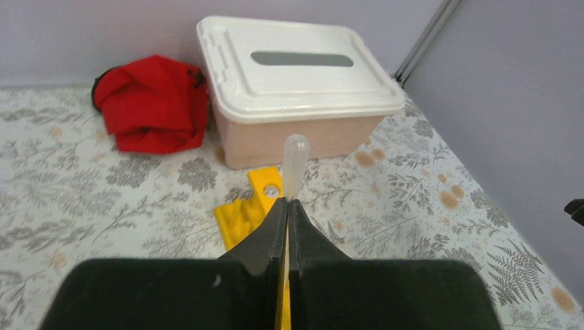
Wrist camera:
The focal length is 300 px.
Measure the width of the cloth near (x=149, y=95) from the image. Report lengths in millimetres. Just the number. 155
The floral-print table cover near (x=96, y=202) or the cloth near (x=149, y=95): which one is farther away from the camera? cloth
What's the distance between the cloth near (x=149, y=95) and the white lid near (x=321, y=79)? Report lengths in millimetres. Just the number. 264
How far does the camera sit from the white lid near (x=321, y=79)? Report lengths in millimetres. Just the number. 425
